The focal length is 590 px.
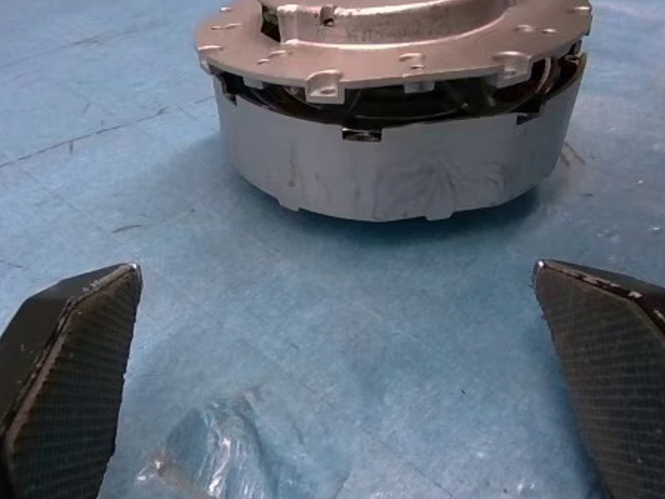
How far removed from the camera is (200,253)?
0.472ft

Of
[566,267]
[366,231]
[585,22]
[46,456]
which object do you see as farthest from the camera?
[366,231]

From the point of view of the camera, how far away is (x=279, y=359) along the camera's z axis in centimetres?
12.0

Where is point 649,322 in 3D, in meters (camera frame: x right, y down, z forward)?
(0.039, 0.009, 0.076)

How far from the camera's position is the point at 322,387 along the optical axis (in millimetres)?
114

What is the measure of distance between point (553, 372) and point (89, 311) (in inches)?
3.31

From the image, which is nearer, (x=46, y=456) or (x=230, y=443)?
(x=46, y=456)

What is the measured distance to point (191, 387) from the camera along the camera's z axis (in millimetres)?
114

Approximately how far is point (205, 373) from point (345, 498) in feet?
0.12

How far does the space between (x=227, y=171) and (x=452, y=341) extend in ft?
0.28

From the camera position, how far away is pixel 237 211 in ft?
0.51

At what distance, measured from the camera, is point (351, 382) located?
0.12m

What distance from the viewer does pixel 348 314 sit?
0.420 ft

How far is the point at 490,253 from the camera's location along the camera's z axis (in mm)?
141

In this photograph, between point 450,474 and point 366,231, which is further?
point 366,231

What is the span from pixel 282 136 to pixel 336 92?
21 mm

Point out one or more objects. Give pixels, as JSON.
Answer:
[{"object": "clear plastic scrap", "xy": [243, 461]}]

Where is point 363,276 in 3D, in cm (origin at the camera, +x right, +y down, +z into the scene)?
(0.7, 0.6, 13.7)
